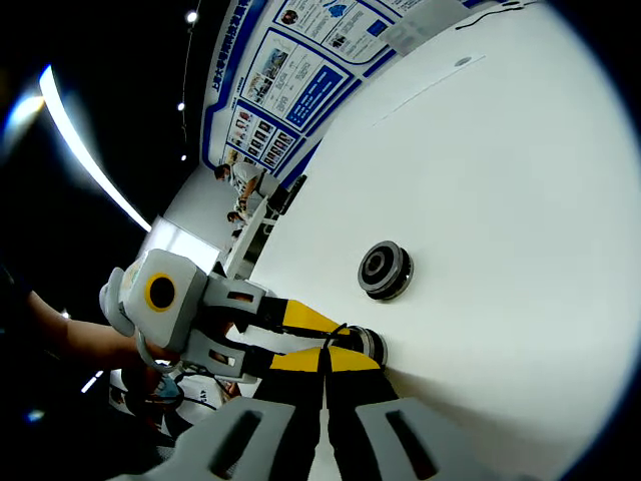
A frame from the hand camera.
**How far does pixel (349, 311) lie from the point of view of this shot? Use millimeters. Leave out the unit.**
182

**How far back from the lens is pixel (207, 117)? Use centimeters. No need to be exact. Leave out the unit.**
266

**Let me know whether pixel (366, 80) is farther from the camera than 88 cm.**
yes

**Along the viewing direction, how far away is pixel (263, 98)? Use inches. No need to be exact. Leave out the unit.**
85

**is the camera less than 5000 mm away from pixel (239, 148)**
yes

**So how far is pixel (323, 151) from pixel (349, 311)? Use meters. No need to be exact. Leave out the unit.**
0.65

